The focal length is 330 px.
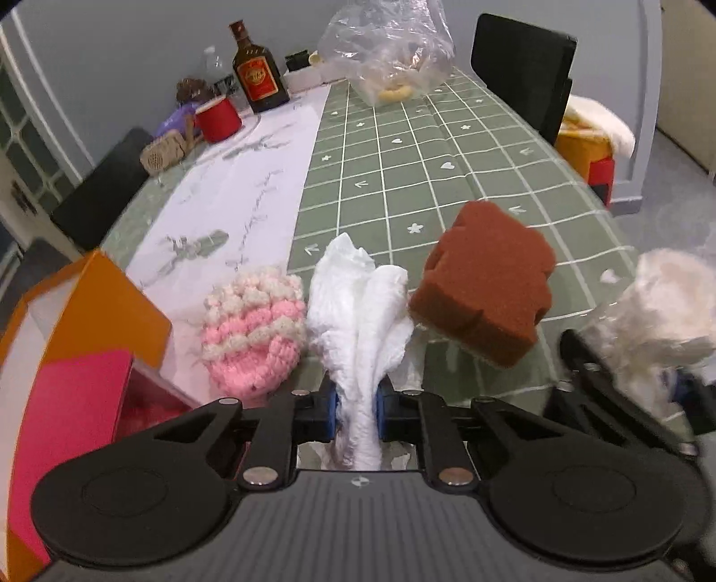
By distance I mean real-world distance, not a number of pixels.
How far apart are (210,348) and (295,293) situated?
7.8cm

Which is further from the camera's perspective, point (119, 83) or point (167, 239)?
point (119, 83)

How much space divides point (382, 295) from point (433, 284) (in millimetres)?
31

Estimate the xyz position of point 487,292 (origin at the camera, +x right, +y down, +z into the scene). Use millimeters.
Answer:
(65, -3, 162)

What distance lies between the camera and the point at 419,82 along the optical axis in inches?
18.36

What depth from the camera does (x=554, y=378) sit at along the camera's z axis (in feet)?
0.61

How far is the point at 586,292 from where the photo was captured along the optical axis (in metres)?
0.21

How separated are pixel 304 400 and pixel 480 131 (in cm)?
42.2

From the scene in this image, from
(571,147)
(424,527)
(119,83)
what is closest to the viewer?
(424,527)

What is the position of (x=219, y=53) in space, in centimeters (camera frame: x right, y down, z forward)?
(-39.7, -69.7, 69.6)

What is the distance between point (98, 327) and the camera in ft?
0.67

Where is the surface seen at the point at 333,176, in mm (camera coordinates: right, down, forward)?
(-33, -156, 405)

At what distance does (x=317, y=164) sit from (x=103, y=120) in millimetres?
996

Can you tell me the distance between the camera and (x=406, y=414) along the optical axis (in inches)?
4.00

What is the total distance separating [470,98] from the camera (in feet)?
1.51

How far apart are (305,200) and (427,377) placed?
0.26 metres

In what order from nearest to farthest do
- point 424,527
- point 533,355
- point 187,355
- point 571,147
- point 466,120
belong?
point 424,527
point 533,355
point 187,355
point 466,120
point 571,147

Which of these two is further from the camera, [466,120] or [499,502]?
[466,120]

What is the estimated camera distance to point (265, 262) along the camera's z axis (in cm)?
33.3

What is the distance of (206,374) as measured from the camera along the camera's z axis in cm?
26.4

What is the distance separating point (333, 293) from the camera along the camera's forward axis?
15.3 centimetres

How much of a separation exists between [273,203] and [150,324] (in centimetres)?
21.8

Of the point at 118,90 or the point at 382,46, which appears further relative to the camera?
the point at 118,90
